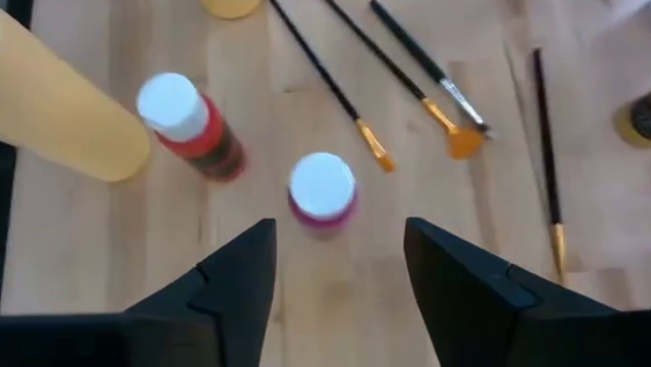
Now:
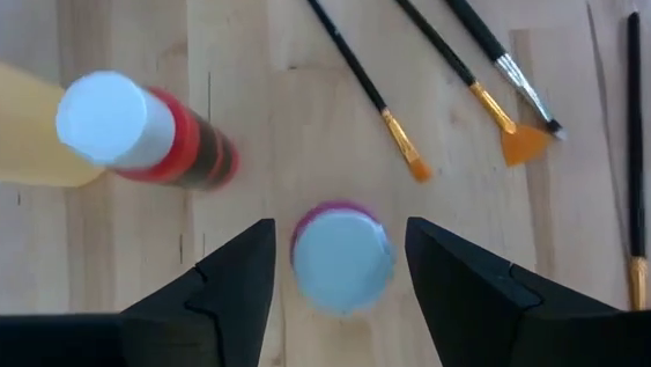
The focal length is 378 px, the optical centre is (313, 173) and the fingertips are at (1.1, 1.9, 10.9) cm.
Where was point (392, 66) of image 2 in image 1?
[362, 88]
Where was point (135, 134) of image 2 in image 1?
[184, 113]
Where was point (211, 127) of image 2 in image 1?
[229, 129]
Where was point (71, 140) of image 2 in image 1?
[146, 114]
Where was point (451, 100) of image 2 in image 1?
[407, 112]
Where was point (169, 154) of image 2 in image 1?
[202, 133]
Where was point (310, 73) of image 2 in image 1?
[300, 95]
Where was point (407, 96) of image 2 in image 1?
[375, 110]
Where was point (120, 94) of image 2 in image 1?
[179, 86]
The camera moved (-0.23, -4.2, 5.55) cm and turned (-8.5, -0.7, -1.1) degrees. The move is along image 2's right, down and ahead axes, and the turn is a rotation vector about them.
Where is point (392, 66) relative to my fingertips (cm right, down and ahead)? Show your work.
Match in image 1: (362, 88)
Lens distortion: small
Without the rotation = (362, 88) rotated by (8.5, 0.7, 1.1) degrees = (371, 27)
Parallax in y = 27 - 66 = -39 px
Pixels from centre = 27 - 173 = -146 px
Depth = (focal length * move down - pixels from centre * move ahead) / parallax = (378 * (-4.2) - (-146) * 5.55) / (-39) = (-1587.6 - (-810.3)) / (-39) = -777.3 / (-39) = 19.9 cm
Right of the camera = (x - centre x) * depth / focal length = (392 - 313) * 19.9 / 378 = 4.2 cm
Down from the camera = (y - centre y) * depth / focal length = (66 - 173) * 19.9 / 378 = -5.6 cm
Offset = (right, down, depth) - fingertips = (4.2, -5.6, 19.9) - (1.1, 1.9, 10.9) = (3.1, -7.5, 9.0) cm
Would closing now pinch that exact spot? no
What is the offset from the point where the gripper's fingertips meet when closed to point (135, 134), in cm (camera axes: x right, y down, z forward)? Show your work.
Match in image 1: (184, 113)
Lens distortion: small
Without the rotation = (184, 113) rotated by (8.5, 0.7, 1.1) degrees = (186, 52)
Parallax in y = 52 - 134 = -82 px
Pixels from centre = 52 - 173 = -121 px
Depth = (focal length * move down - pixels from centre * move ahead) / parallax = (378 * (-4.2) - (-121) * 5.55) / (-82) = (-1587.6 - (-671.55)) / (-82) = -916.05 / (-82) = 11.2 cm
Right of the camera = (x - centre x) * depth / focal length = (135 - 313) * 11.2 / 378 = -5.3 cm
Down from the camera = (y - centre y) * depth / focal length = (134 - 173) * 11.2 / 378 = -1.2 cm
Offset = (right, down, depth) - fingertips = (-5.3, -1.2, 11.2) - (1.1, 1.9, 10.9) = (-6.4, -3.1, 0.3) cm
Would closing now pinch that exact spot? no
